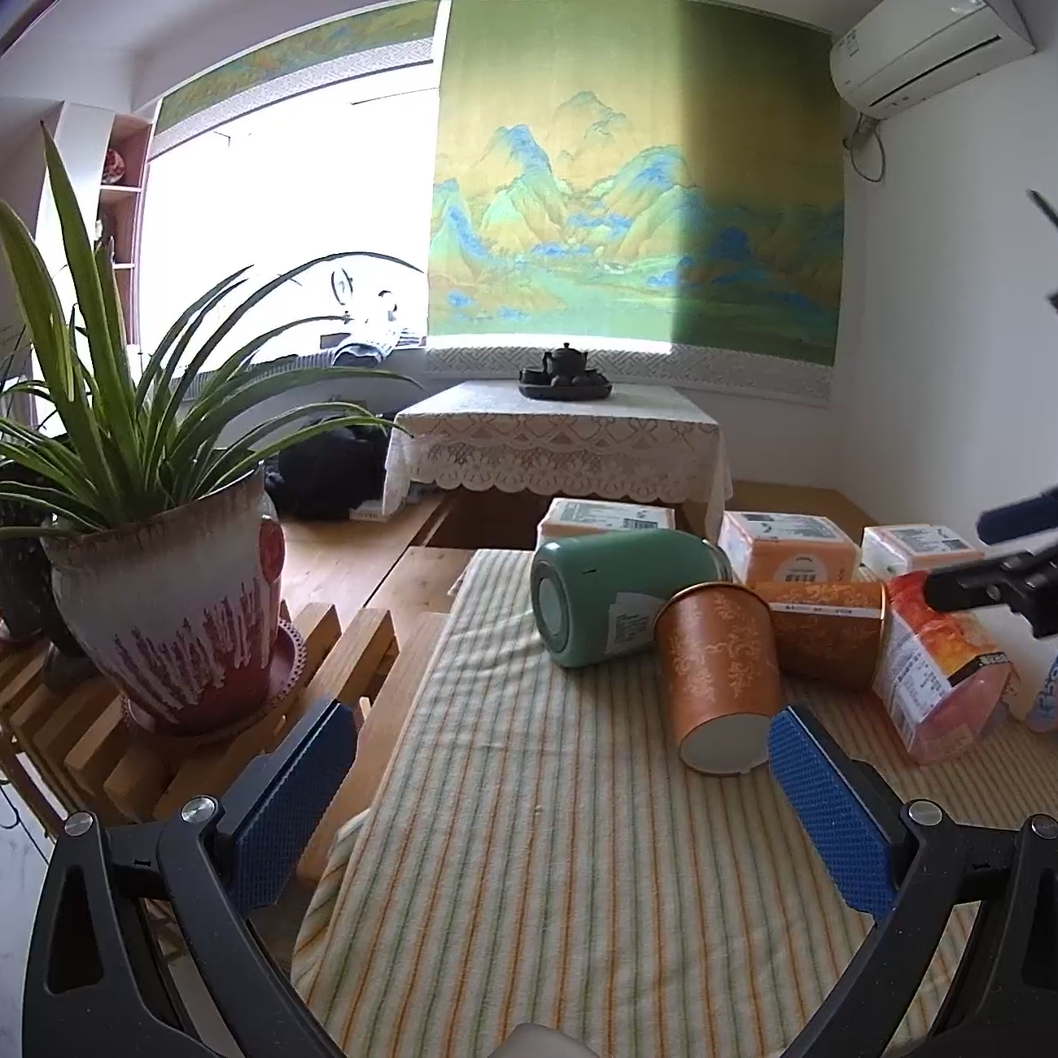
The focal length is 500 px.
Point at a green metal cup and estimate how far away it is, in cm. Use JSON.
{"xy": [610, 595], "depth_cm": 28.0}
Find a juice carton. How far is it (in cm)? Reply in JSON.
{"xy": [940, 668], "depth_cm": 20.4}
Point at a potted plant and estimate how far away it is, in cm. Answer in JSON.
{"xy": [171, 603], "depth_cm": 19.0}
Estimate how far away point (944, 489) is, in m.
1.12
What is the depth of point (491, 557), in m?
0.45
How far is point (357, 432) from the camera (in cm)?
130.4
